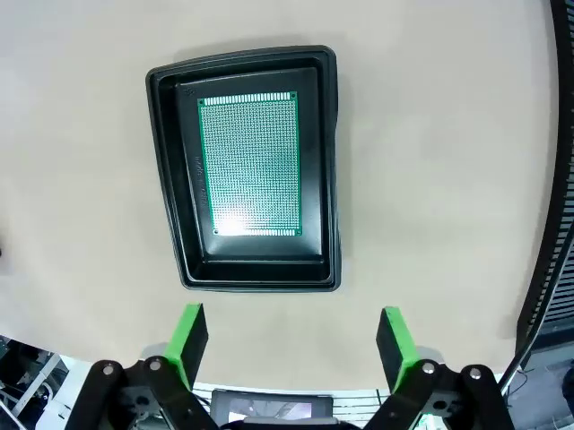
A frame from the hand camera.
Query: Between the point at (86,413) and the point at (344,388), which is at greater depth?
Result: the point at (344,388)
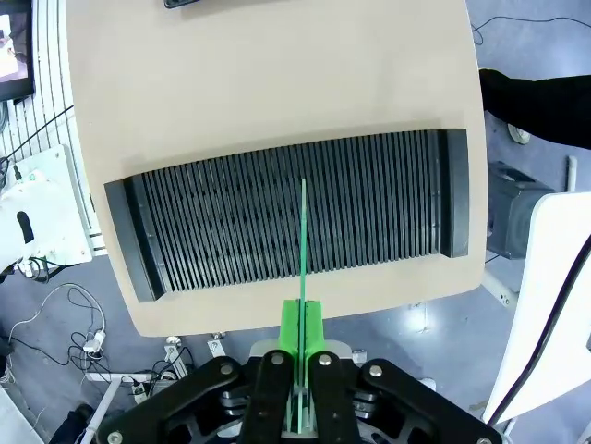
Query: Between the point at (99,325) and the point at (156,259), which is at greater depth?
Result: the point at (99,325)
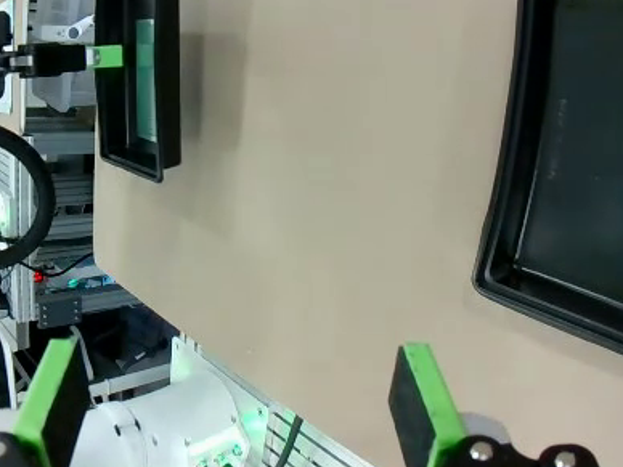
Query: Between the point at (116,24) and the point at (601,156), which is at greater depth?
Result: the point at (116,24)
